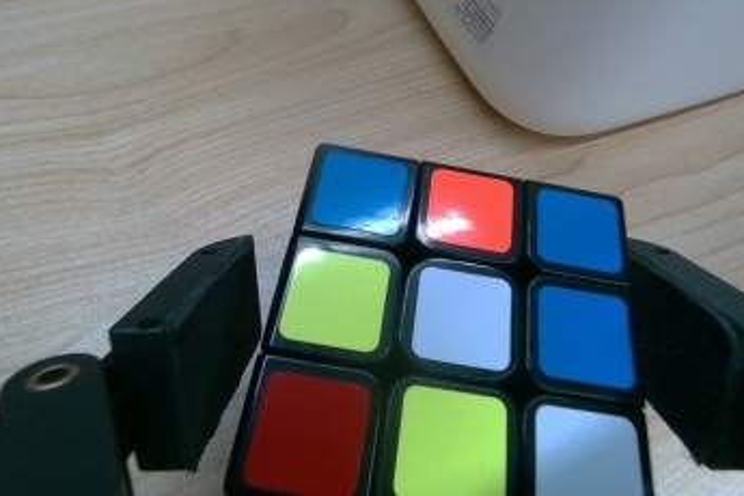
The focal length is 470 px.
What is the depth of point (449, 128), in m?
0.161
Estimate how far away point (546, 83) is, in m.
0.134
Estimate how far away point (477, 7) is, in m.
0.135
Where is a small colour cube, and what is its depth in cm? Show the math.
Position in the image: (302, 451)
Edge pixels: (242, 423), (374, 441)
Span in pixels = √((374 − 242)² + (441 − 423)²) = 133 px
True span ≈ 1.5 cm
Distance from the camera = focal length × true span / span in pixels = 470 × 1.5 / 133 = 5.3 cm
